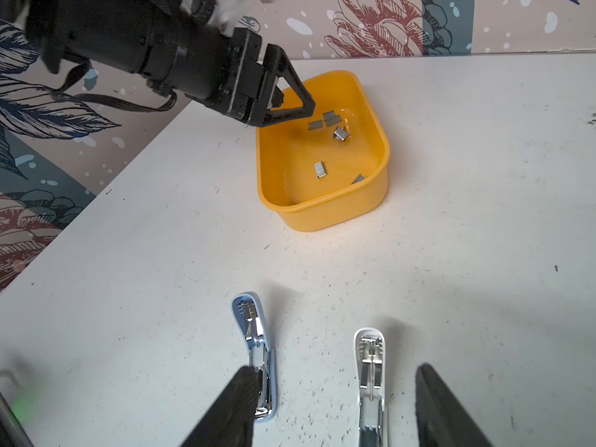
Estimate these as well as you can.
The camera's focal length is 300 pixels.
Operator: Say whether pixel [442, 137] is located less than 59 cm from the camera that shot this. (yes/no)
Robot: Yes.
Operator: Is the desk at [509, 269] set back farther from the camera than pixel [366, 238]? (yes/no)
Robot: No.
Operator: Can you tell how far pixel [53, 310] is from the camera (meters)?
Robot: Close to 0.488 m.
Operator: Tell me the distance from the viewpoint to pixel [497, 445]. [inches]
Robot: It's 8.2 in away.
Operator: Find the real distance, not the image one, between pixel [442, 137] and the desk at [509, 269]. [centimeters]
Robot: Approximately 19.5 cm.
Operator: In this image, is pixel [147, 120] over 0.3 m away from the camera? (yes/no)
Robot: Yes.
